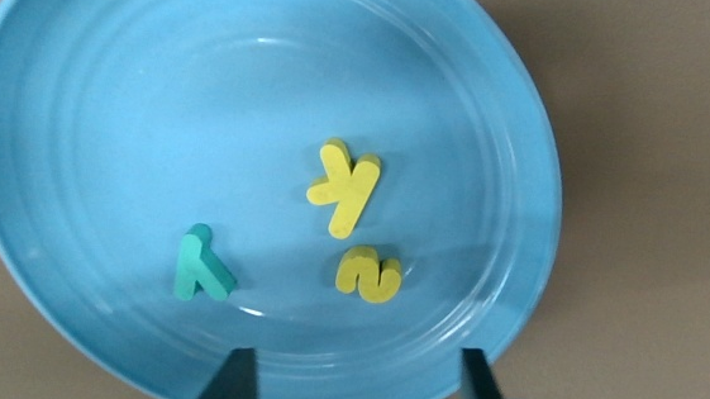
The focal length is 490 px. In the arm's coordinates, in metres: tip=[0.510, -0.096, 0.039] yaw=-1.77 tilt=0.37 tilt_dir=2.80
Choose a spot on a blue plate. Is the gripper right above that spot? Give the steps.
Blue plate: at (132, 38)
Spot straight below the gripper: (367, 304)
Gap right in the image ≈ -0.073 m
Gap up in the image ≈ 0.102 m
Image right, in the arm's axes = (cos(yaw), sin(yaw)) = (cos(-1.77), sin(-1.77)) = (-0.198, -0.980)
Image up, in the arm's axes = (-sin(yaw), cos(yaw)) = (0.980, -0.198)
Move = gap right × image right + gap up × image up = -0.073 × (-0.198, -0.980) + 0.102 × (0.980, -0.198) = (0.114, 0.051) m
Goal = tip + move = (0.510, -0.096) + (0.114, 0.051) = (0.624, -0.045) m
Distance to move = √(0.114² + 0.051²) = 0.125 m
Lined up (within 0.02 m)? 0.125 ≥ 0.02, so no
